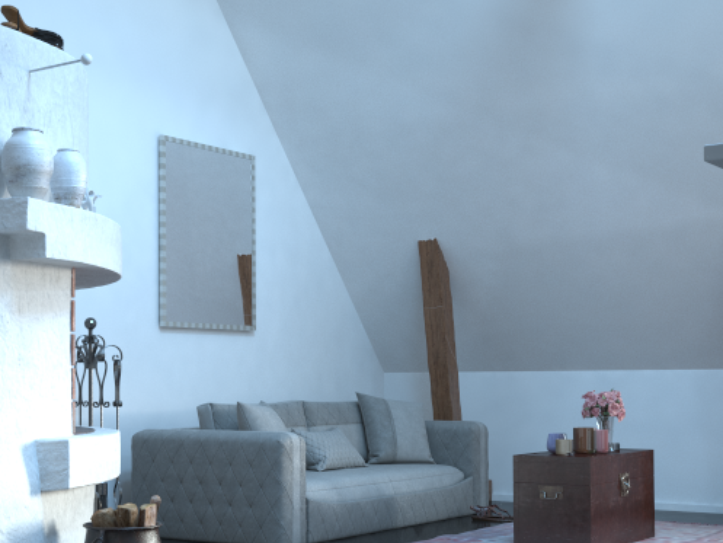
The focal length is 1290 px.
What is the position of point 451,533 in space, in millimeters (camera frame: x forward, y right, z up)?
(7463, 520, -1514)

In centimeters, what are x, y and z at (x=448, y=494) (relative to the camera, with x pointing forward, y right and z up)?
(823, 55, -142)

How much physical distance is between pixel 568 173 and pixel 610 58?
87 cm

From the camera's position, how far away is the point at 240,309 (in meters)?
8.54

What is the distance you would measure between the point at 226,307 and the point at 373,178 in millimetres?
1408

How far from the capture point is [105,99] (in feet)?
24.9

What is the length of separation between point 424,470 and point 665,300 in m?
1.95

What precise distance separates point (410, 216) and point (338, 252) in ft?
2.46

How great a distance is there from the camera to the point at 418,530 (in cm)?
760

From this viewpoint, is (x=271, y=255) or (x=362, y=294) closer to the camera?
(x=271, y=255)

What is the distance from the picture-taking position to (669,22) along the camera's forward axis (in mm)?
7428

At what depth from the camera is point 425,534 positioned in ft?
24.2

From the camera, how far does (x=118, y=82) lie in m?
7.70

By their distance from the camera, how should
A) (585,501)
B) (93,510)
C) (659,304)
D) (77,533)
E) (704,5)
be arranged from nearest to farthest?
(77,533)
(93,510)
(585,501)
(704,5)
(659,304)

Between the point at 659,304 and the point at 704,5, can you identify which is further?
the point at 659,304

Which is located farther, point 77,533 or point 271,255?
point 271,255

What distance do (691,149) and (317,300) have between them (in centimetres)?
287

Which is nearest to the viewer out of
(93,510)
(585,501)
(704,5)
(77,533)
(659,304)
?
(77,533)

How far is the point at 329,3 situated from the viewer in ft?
27.0

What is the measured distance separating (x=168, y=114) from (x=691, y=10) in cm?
311

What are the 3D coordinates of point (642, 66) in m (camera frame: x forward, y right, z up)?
(7.66, 1.59, 1.16)

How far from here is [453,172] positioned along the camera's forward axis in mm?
8659

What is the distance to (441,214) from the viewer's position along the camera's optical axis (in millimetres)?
8921
